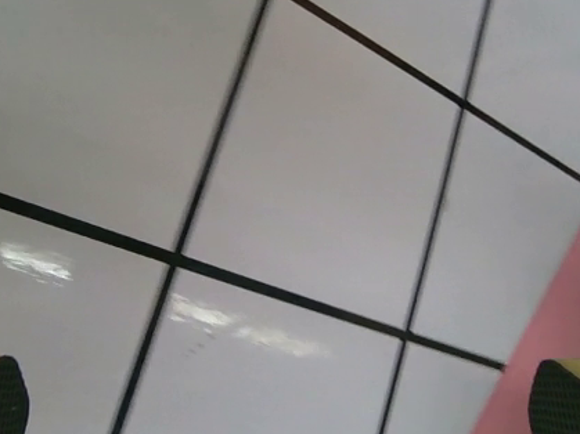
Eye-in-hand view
Please give distance of the point at (255, 199) from the paper near (565, 318). Use cm.
17.7cm.
Now determine: the paper near (565, 318) or the point at (255, 199), which is farther from the camera?
The paper near (565, 318).
Let me know whether the point at (265, 279) is farther from the camera than 12cm. Write 1 for yes and 0 for no.
1
Measure how much further back the point at (475, 357) is relative to the point at (116, 296). Use cm.
7.8cm.
Estimate the distance that separates the point at (116, 296) and the point at (324, 183). Use cm.
8.1cm.
Give me the range from the camera to the point at (446, 137). Use cm.
22.8cm.
Not the pixel distance, the real one: how far is the point at (475, 357) from the point at (446, 137) in cm?
9.4cm.
